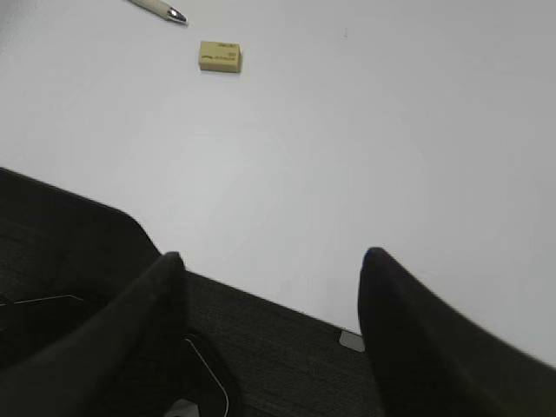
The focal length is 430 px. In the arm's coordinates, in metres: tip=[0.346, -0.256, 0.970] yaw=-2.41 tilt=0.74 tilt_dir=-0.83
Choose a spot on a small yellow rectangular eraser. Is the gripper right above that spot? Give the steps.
Small yellow rectangular eraser: at (221, 56)
Spot straight below the gripper: (271, 325)
Error right in the image ≈ -0.040 m
Error up in the image ≈ 0.200 m
Image right, in the arm's axes = (cos(yaw), sin(yaw)) = (cos(-2.41), sin(-2.41)) = (-0.744, -0.668)
Image up, in the arm's axes = (-sin(yaw), cos(yaw)) = (0.668, -0.744)
Move = error right × image right + error up × image up = -0.040 × (-0.744, -0.668) + 0.200 × (0.668, -0.744) = (0.163, -0.122) m
Goal = tip + move = (0.346, -0.256) + (0.163, -0.122) = (0.509, -0.378) m
Distance to move = √(0.163² + (-0.122)²) = 0.204 m
Lined up (within 0.02 m)? 0.204 ≥ 0.02, so no
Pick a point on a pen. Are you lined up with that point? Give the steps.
Pen: at (162, 12)
Spot straight below the gripper: (271, 325)
Error right in the image ≈ -0.091 m
Error up in the image ≈ 0.249 m
Image right, in the arm's axes = (cos(yaw), sin(yaw)) = (cos(-2.41), sin(-2.41)) = (-0.744, -0.668)
Image up, in the arm's axes = (-sin(yaw), cos(yaw)) = (0.668, -0.744)
Move = error right × image right + error up × image up = -0.091 × (-0.744, -0.668) + 0.249 × (0.668, -0.744) = (0.234, -0.124) m
Goal = tip + move = (0.346, -0.256) + (0.234, -0.124) = (0.580, -0.380) m
Distance to move = √(0.234² + (-0.124)²) = 0.265 m
Lined up (within 0.02 m)? 0.265 ≥ 0.02, so no
